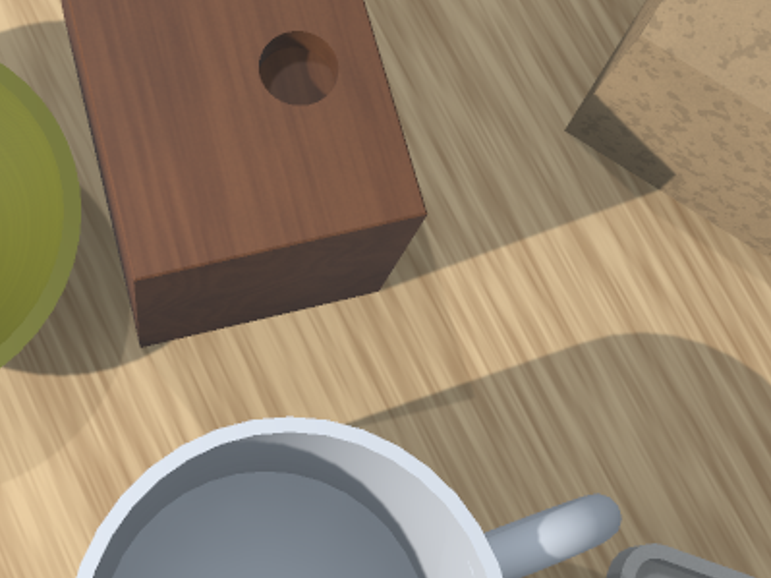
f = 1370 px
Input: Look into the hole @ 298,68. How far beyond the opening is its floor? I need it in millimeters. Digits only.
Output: 9
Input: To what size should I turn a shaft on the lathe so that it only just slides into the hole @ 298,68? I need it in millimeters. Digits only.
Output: 18
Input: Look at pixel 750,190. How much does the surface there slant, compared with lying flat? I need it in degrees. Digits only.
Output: 90
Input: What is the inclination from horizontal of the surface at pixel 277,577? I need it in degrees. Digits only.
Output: 0
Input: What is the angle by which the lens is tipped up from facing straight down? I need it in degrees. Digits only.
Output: 16
